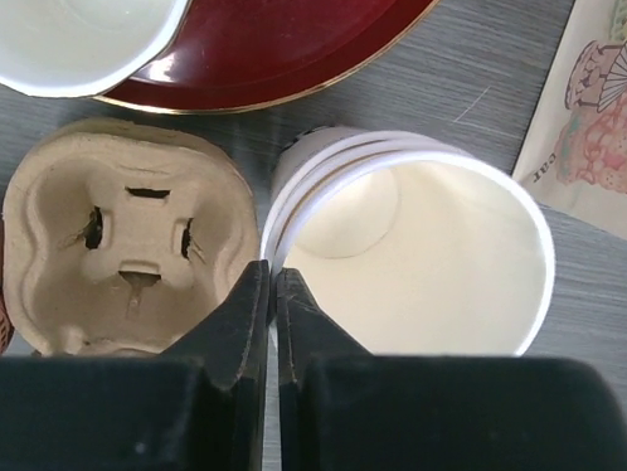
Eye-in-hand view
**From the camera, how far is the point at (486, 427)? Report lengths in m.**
0.032m.

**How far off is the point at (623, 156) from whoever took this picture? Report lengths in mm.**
237mm.

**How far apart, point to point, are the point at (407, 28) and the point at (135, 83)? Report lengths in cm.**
13.6cm.

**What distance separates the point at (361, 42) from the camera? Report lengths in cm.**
25.0cm.

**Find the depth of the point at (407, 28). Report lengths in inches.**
9.4in.

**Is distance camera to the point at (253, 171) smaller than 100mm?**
No.

